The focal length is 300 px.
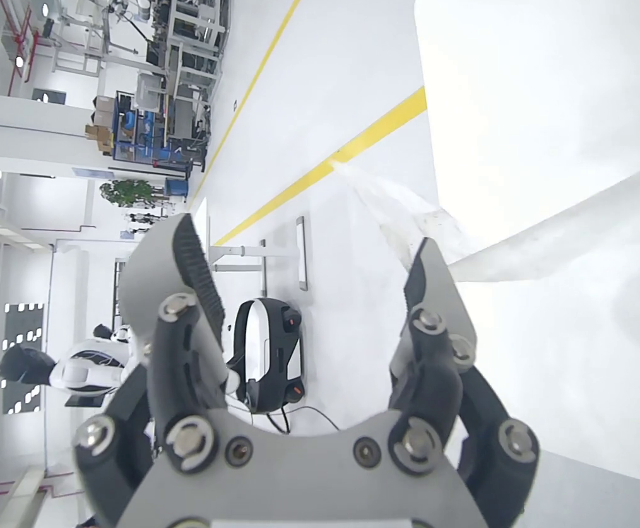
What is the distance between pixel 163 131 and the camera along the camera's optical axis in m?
4.470

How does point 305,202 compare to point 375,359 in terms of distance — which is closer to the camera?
point 375,359

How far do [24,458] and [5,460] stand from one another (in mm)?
326

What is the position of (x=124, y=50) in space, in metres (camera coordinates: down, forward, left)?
(-3.355, 4.176, 3.087)

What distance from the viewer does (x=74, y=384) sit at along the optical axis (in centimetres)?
121.9

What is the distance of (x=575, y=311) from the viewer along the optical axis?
0.266m

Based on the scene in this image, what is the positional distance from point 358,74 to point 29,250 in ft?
25.141

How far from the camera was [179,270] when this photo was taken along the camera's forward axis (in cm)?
9.3

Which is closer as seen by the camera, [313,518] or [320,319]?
[313,518]

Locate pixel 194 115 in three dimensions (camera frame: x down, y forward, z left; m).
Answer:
(-2.374, 4.525, 2.020)

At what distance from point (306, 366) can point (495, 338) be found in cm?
169.6

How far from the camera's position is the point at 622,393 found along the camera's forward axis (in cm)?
23.8

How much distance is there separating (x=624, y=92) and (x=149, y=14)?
5259 mm

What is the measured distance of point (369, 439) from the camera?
0.066 meters

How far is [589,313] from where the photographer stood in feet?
0.846

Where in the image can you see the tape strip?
(411,209)

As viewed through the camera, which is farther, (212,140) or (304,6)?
(212,140)

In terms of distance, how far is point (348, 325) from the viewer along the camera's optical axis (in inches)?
61.40
